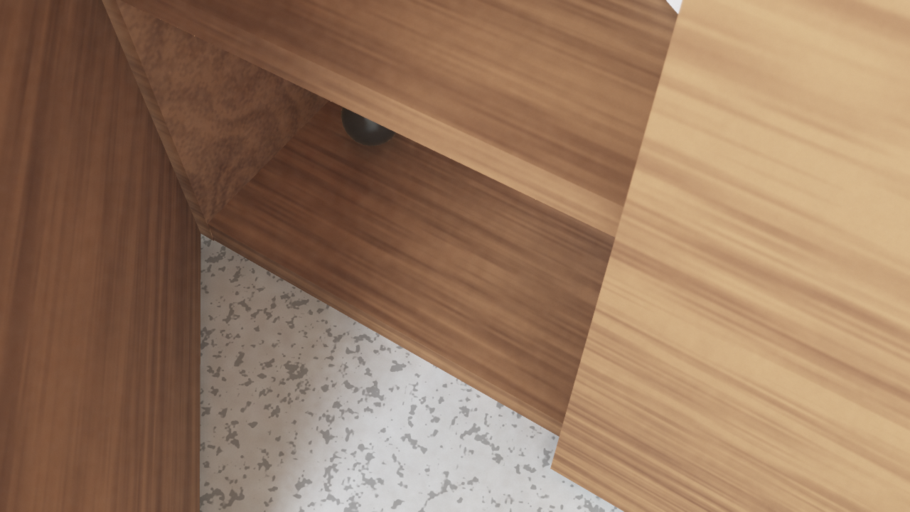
As for the point at (538, 163) and the point at (423, 334), the farther away is the point at (423, 334).
As for the point at (606, 252) and the point at (580, 385), the farther away is the point at (606, 252).
As for the point at (604, 152) and the point at (264, 380), the farther away is the point at (264, 380).
Going straight from the point at (580, 385) to the point at (538, 163) covers 8.1 centimetres.
A straight line from the point at (613, 15) to the point at (423, 334) would be 15.8 centimetres long.
The distance between the lens and the point at (613, 15) is 25.7 centimetres.
